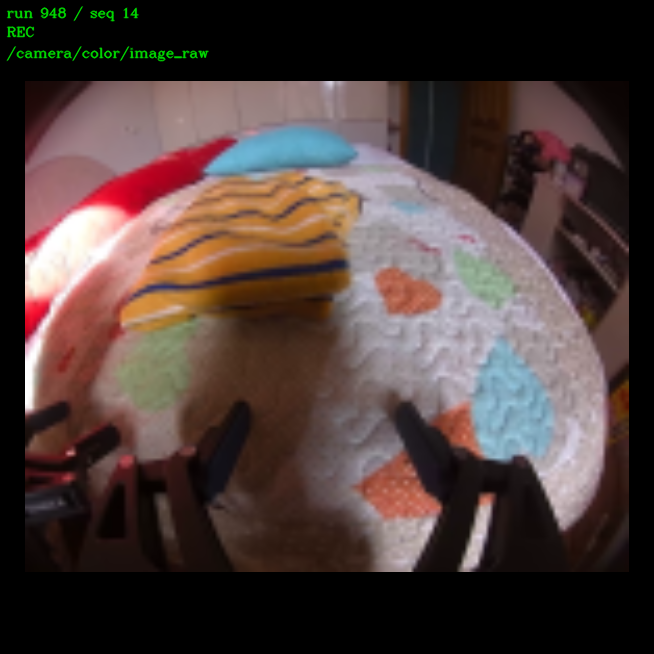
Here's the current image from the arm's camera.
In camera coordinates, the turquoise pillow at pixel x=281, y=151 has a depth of 456 millimeters.
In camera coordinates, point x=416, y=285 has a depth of 182 millimeters.
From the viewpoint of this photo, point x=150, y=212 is 442 millimeters away.
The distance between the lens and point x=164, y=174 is 504 millimeters.
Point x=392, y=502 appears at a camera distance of 95 millimeters.
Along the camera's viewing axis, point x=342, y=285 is 122 millimeters out.
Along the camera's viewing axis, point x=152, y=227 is 372 millimeters out.
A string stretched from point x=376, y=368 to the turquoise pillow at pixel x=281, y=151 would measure 628 millimeters.
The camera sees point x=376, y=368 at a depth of 138 millimeters.
